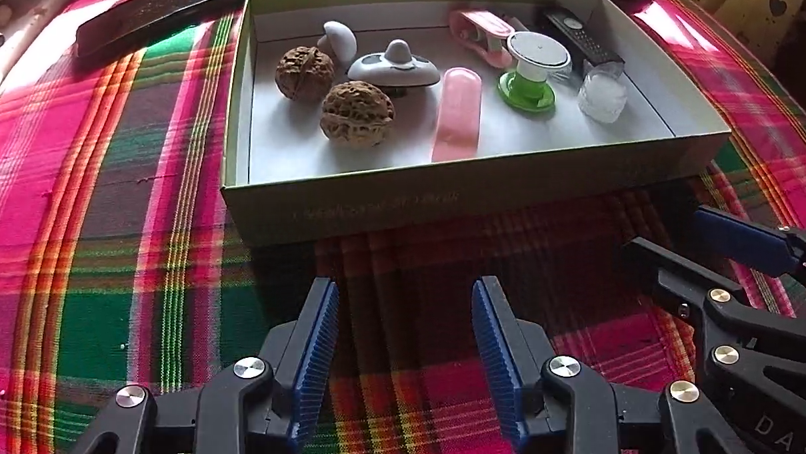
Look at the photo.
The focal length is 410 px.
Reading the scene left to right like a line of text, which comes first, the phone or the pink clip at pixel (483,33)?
the phone
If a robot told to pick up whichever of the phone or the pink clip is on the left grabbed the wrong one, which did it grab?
the pink clip
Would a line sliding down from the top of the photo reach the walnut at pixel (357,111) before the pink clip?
no
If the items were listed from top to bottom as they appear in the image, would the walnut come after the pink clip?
yes
